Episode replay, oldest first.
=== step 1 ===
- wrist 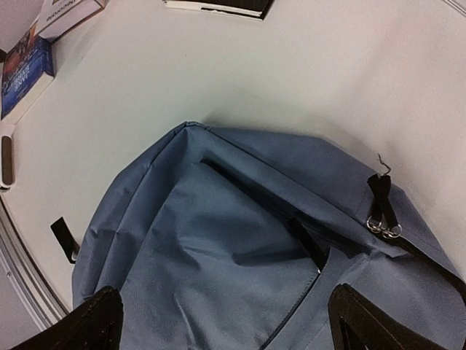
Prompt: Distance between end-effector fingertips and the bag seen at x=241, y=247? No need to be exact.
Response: 11 centimetres

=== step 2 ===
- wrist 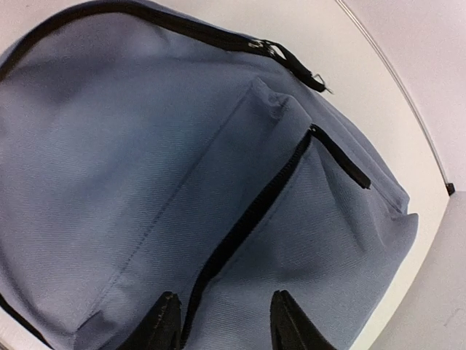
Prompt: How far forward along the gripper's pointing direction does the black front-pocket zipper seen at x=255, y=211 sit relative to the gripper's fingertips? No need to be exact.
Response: 3 centimetres

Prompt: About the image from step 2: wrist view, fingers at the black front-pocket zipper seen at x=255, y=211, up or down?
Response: Up

